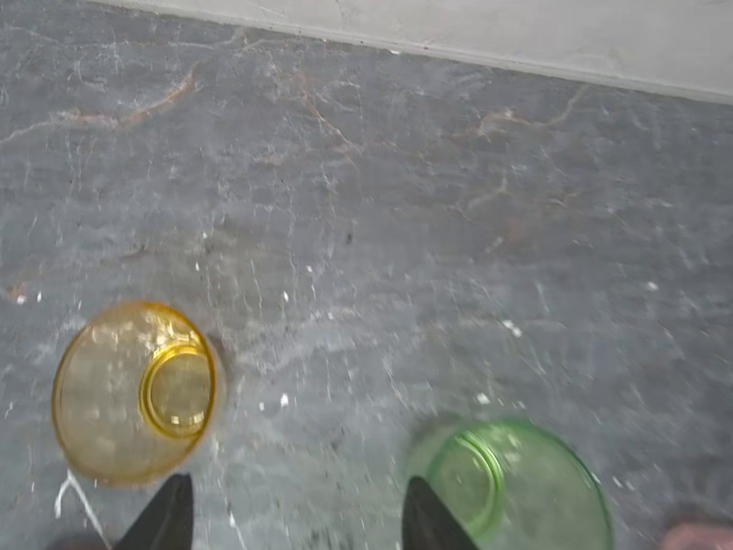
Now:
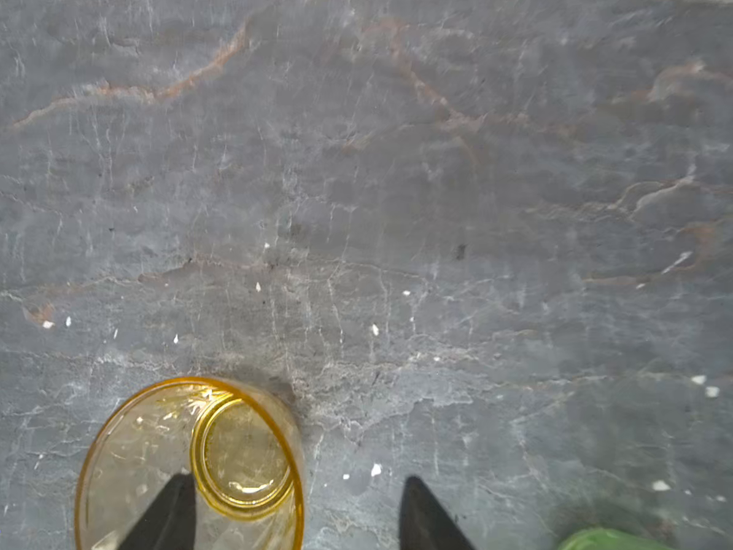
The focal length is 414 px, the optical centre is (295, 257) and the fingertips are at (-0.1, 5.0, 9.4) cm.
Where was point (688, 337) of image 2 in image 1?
[501, 295]
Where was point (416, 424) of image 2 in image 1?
[314, 364]
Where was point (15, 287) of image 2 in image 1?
out of view
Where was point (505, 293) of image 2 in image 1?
[379, 267]
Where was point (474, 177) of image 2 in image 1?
[359, 185]
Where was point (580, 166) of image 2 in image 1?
[431, 179]
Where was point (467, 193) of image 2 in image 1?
[354, 197]
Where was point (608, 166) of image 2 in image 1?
[450, 179]
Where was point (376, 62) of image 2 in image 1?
[290, 102]
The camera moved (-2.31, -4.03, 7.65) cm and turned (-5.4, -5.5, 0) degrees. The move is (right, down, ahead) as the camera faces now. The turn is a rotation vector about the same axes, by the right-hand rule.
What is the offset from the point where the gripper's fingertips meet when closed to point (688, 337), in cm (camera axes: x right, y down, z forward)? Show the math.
In image 1: (501, 295)
Lens distortion: small
Corrected for the turn = (501, 295) rotated by (5.4, 5.5, 0) degrees = (552, 257)
Disparity in x = 552 - 688 = -136 px
Pixels from centre = 552 - 295 = 257 px
Depth = (focal length * move right - pixels from centre * move ahead) / disparity = (414 * (-2.31) - 257 * 7.65) / (-136) = (-956.34 - 1966.05) / (-136) = -2922.39 / (-136) = 21.5 cm
Right of the camera ≈ 20.6 cm
Down from the camera ≈ 3.9 cm
From the fingertips = (right, down, depth) - fingertips = (20.6, 3.9, 21.5) - (-0.1, 5.0, 9.4) = (20.7, -1.1, 12.1) cm
If I closed now, would that point be between the fingertips? no
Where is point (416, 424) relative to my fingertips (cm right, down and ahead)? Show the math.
In image 1: (314, 364)
Lens distortion: small
Corrected for the turn = (314, 364) rotated by (5.4, 5.5, 0) degrees = (353, 324)
Disparity in y = 324 - 424 = -100 px
Pixels from centre = 324 - 257 = 67 px
Depth = (focal length * move down - pixels from centre * move ahead) / disparity = (414 * (-4.03) - 67 * 7.65) / (-100) = (-1668.42 - 512.55) / (-100) = -2180.97 / (-100) = 21.8 cm
Right of the camera ≈ 6.4 cm
Down from the camera ≈ 8.3 cm
From the fingertips = (right, down, depth) - fingertips = (6.4, 8.3, 21.8) - (-0.1, 5.0, 9.4) = (6.5, 3.3, 12.4) cm
If I closed now, would that point be between the fingertips? no
